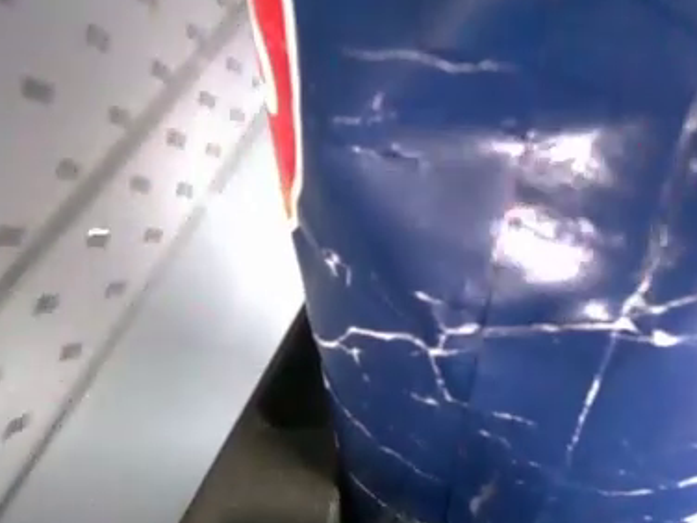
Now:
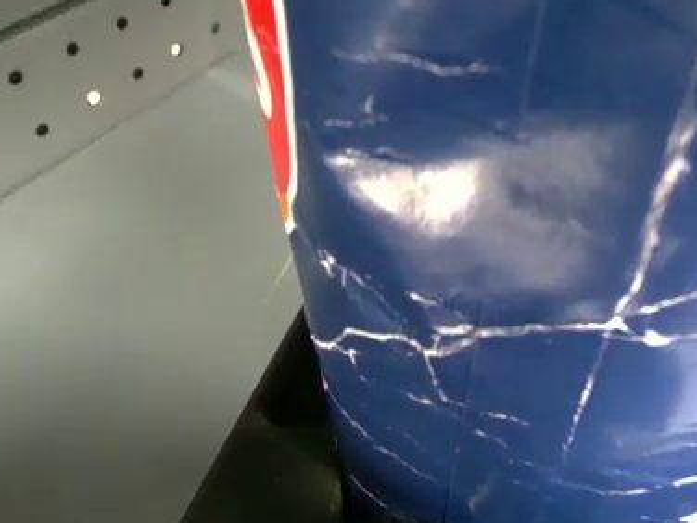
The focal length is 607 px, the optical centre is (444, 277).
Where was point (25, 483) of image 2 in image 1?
out of view
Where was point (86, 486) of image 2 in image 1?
out of view
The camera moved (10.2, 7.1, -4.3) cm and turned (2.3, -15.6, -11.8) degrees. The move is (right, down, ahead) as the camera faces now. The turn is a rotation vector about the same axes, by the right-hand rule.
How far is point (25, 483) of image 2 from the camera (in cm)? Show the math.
In image 1: out of view, so can't triangulate
Estimated depth ≈ 16.7 cm
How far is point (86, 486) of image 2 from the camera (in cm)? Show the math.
In image 1: out of view, so can't triangulate
Estimated depth ≈ 17.0 cm
